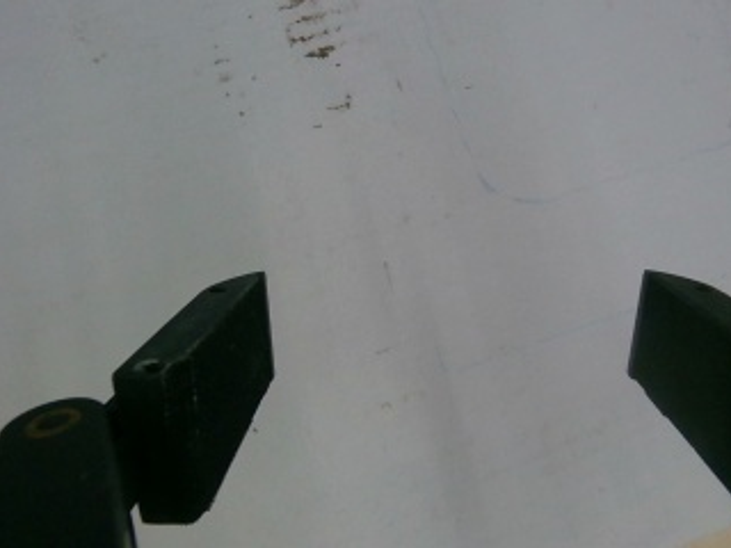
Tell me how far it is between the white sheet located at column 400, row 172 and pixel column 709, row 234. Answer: Roughly 0.179 meters.
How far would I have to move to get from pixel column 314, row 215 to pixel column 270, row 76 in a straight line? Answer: I get 0.082 meters.
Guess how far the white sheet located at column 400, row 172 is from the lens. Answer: Depth: 0.269 meters.
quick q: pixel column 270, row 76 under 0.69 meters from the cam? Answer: yes
